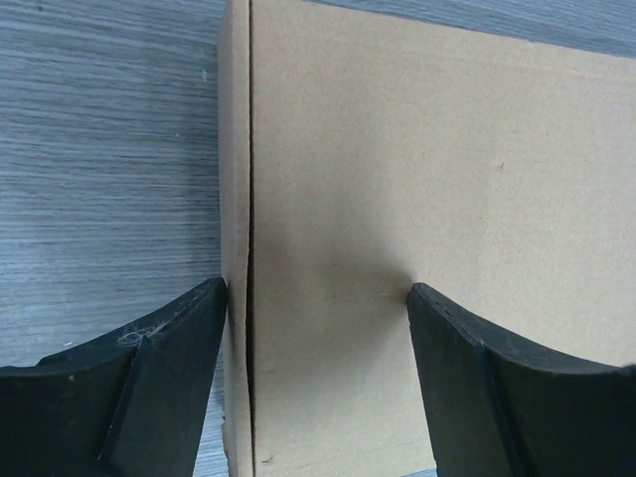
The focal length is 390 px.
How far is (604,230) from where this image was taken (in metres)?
0.181

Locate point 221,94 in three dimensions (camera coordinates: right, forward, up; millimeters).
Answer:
(-40, 160, 60)

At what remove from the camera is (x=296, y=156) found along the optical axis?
0.427 ft

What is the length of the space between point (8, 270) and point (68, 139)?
0.195 feet

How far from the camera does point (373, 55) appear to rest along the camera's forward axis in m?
0.135

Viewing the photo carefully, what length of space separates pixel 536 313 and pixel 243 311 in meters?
0.130

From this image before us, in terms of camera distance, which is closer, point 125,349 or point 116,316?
point 125,349

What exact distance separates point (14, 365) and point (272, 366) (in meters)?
0.118

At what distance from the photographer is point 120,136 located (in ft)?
0.537

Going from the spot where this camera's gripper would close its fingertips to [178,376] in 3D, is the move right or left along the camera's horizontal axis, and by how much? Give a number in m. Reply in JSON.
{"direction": "left", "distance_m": 0.034}

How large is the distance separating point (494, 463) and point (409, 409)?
0.082 m

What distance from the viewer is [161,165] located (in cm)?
17.1

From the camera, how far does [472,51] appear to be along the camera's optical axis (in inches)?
5.80

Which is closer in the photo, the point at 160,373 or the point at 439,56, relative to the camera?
the point at 160,373

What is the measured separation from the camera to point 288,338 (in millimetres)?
137

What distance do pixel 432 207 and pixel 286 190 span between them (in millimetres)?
57

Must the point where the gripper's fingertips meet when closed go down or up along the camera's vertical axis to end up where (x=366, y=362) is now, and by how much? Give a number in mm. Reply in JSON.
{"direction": "down", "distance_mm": 29}

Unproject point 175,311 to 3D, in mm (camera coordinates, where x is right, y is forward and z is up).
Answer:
(-40, 109, -20)

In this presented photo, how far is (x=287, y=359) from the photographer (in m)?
0.138

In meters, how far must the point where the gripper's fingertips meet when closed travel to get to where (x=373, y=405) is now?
0.053

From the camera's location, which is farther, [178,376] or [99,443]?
[178,376]

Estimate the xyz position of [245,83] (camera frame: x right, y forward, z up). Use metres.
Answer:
(-0.023, 0.124, 0.050)

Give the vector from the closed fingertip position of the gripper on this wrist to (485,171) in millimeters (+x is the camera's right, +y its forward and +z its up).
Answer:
(69, 5, 44)

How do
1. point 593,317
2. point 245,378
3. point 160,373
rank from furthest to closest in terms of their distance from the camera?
point 593,317 → point 245,378 → point 160,373

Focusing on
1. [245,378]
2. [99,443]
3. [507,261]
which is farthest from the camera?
[507,261]

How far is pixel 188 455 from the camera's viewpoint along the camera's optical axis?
0.109 metres

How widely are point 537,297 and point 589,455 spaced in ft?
0.432
